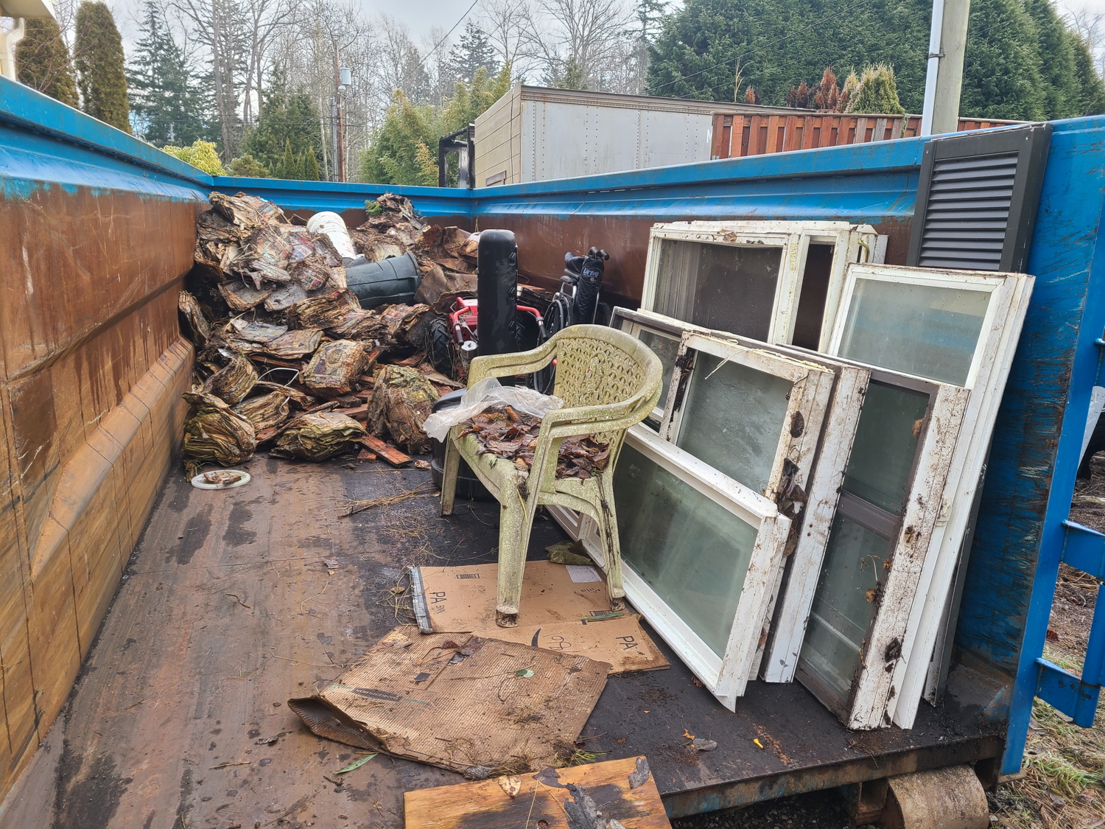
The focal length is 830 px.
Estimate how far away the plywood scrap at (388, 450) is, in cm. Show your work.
Edge pixels: (362, 437), (407, 464)
True size: about 25.0 cm
Apparent size = sqrt((407 - 362)^2 + (464 - 437)^2) = 52 px
Depth = focal length * true size / apparent size = 830 * 25.0 / 52 = 399.0 cm
